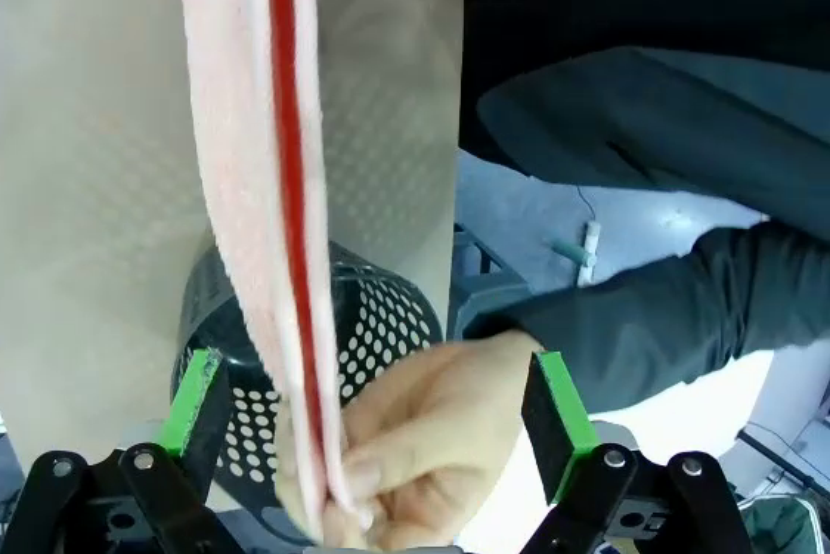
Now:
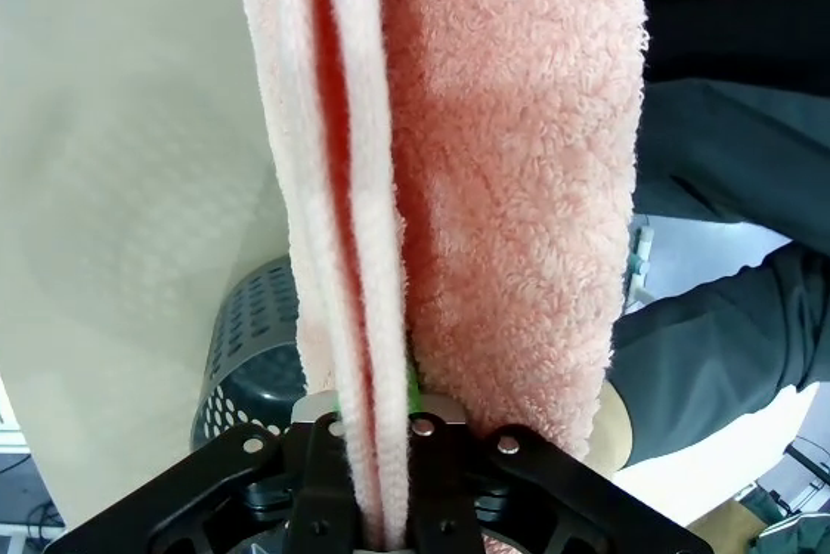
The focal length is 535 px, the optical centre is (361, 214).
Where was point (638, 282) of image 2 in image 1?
[586, 275]
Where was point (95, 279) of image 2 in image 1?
[74, 247]
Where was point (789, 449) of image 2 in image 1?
[742, 435]
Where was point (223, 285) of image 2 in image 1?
[195, 253]
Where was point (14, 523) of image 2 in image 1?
out of view
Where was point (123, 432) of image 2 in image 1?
[96, 400]
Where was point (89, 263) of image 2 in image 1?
[68, 231]
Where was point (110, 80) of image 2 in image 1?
[95, 57]
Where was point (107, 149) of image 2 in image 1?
[89, 122]
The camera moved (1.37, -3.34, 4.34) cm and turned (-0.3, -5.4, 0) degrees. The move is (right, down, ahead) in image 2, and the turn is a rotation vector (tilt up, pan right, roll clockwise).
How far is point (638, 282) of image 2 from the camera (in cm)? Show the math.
Same point in image 1: (586, 275)
Lens distortion: too large to triangulate
Estimated depth ≈ 181.3 cm
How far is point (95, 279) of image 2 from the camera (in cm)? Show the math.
Same point in image 1: (74, 247)
Lens distortion: too large to triangulate
Estimated depth ≈ 49.0 cm
